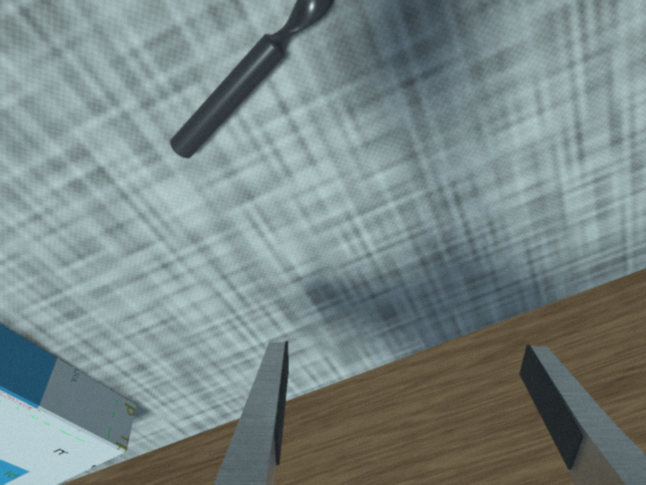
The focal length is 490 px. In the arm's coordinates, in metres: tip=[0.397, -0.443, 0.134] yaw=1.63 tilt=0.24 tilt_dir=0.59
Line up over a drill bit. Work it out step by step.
Drill bit: at (245, 78)
Where the gripper would land: (372, 248)
Error right in the image ≈ -0.038 m
Error up in the image ≈ 0.063 m
Image right, in the arm's axes = (cos(yaw), sin(yaw)) = (cos(1.63), sin(1.63)) = (-0.059, 0.998)
Image up, in the arm's axes = (-sin(yaw), cos(yaw)) = (-0.998, -0.059)
Move = error right * image right + error up * image up = -0.038 * (-0.059, 0.998) + 0.063 * (-0.998, -0.059) = (-0.061, -0.042) m
Goal = tip + move = (0.397, -0.443) + (-0.061, -0.042) = (0.336, -0.485) m
Distance to move = sqrt((-0.061)^2 + (-0.042)^2) = 0.074 m
Lined up to begin with (within 0.02 m)? 0.074 >= 0.02, so no
